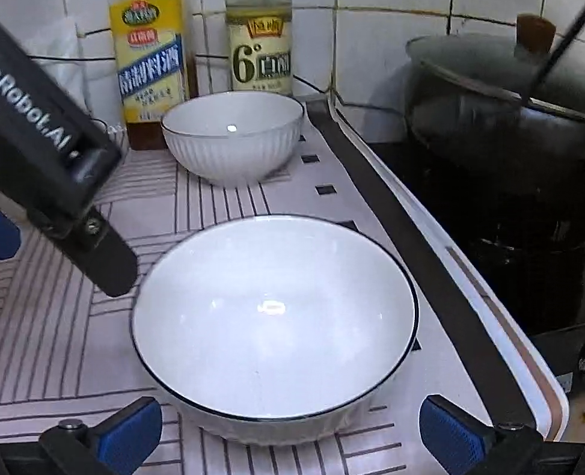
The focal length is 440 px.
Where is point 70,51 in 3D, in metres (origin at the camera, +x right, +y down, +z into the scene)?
(-0.227, -0.200, 0.398)

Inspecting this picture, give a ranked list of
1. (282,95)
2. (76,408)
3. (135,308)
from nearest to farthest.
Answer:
1. (135,308)
2. (76,408)
3. (282,95)

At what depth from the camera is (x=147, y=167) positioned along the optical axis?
1.331ft

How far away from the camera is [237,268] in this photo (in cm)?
21.9

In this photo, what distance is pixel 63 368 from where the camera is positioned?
0.707ft

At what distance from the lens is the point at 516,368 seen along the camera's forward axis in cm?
20.9

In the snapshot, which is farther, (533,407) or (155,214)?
(155,214)

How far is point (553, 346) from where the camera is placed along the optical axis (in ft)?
0.967

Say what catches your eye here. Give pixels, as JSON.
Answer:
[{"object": "back bowl", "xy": [233, 134]}]

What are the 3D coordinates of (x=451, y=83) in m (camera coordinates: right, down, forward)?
(0.121, -0.122, 0.321)

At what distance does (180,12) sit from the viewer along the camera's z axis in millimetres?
370

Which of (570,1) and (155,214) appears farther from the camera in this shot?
(570,1)

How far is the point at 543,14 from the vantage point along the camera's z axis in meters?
0.497

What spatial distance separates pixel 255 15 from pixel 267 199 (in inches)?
6.96

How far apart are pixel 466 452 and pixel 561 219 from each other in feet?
1.019

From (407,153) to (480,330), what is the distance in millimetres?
337

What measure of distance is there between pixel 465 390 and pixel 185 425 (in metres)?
0.139

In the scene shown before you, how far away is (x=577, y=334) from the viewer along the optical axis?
11.70 inches
